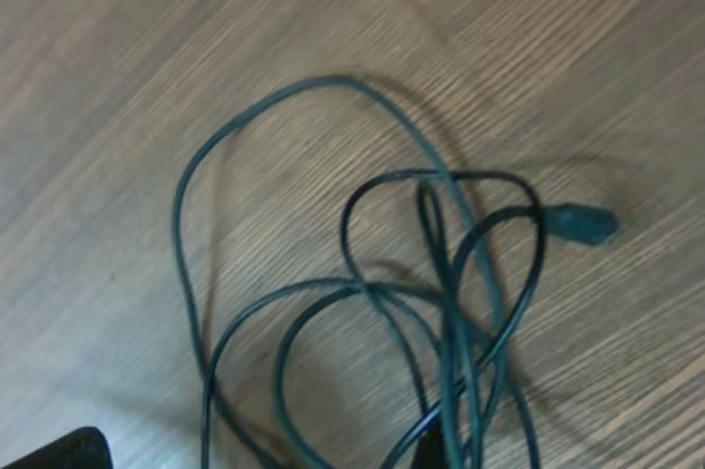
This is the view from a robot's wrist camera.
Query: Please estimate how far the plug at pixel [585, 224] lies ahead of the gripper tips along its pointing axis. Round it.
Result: 6 inches.
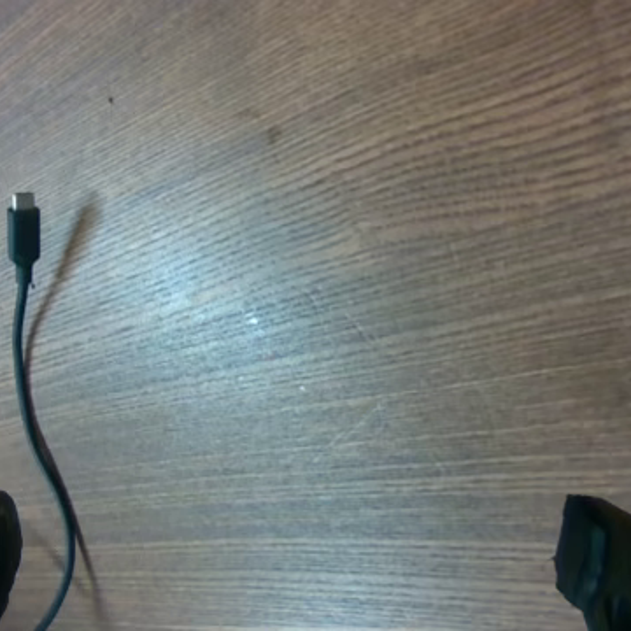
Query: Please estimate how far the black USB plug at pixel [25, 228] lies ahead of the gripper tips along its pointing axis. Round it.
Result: 6 inches.
